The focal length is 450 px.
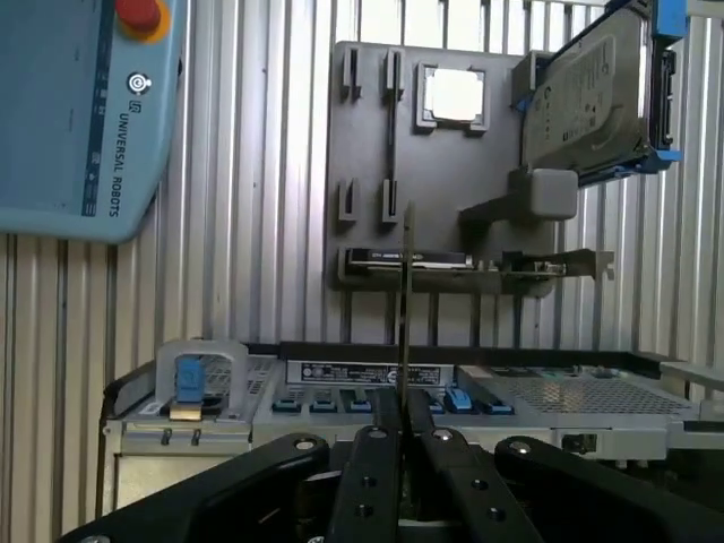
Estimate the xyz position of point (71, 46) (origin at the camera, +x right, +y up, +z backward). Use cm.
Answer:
(-22.1, 17.6, -33.6)

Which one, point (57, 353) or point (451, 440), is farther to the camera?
point (57, 353)

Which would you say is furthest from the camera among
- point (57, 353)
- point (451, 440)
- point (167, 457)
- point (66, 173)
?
point (57, 353)

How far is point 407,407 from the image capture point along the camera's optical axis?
0.135 meters

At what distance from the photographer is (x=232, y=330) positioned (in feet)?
1.259

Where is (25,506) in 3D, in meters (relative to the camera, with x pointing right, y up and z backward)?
(-0.279, -0.191, -0.367)

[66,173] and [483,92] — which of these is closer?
[66,173]

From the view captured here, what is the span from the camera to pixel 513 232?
1.321ft

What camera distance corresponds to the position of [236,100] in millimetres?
384

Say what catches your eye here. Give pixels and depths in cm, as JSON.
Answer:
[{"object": "small square silver chip", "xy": [455, 95], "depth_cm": 38.0}]

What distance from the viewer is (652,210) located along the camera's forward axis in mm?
424

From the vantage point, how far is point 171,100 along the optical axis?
13.52 inches

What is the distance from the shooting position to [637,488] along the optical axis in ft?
0.279

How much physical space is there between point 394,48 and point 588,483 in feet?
1.183

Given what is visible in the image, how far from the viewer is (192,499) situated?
0.268 feet

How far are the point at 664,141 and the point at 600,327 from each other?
0.701 ft

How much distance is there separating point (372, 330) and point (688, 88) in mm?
386

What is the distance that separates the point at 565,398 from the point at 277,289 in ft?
0.783
